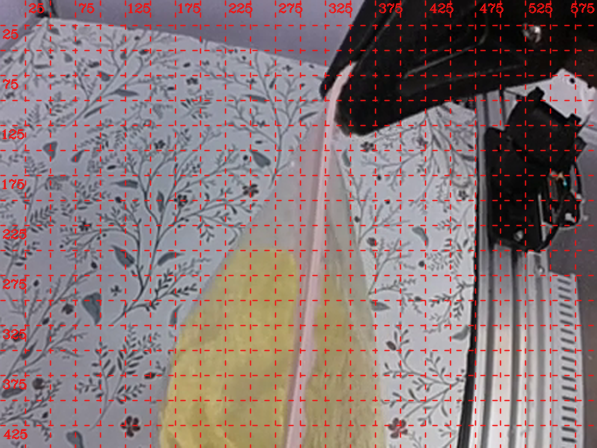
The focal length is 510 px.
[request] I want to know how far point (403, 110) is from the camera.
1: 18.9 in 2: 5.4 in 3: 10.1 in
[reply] 2
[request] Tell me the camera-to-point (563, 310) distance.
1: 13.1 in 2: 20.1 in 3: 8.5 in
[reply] 2
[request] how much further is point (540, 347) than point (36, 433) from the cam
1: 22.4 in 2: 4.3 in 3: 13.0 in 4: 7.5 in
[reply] 2
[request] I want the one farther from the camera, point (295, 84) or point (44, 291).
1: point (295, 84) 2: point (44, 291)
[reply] 1
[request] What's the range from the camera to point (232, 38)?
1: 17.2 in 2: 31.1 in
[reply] 2
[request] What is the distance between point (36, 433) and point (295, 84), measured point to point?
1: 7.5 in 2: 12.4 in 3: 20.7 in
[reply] 3
